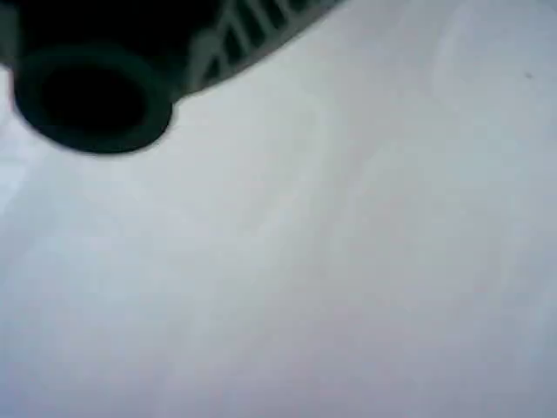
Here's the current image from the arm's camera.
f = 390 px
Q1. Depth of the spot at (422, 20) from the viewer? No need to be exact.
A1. 244 mm

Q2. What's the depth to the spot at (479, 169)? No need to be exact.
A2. 259 mm

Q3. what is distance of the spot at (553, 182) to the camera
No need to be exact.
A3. 258 mm

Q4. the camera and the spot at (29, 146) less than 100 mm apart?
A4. no

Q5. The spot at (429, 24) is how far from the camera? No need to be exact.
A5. 245 mm

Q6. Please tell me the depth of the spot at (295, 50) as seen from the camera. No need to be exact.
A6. 247 mm

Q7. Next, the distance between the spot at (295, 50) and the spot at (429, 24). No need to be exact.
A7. 84 mm

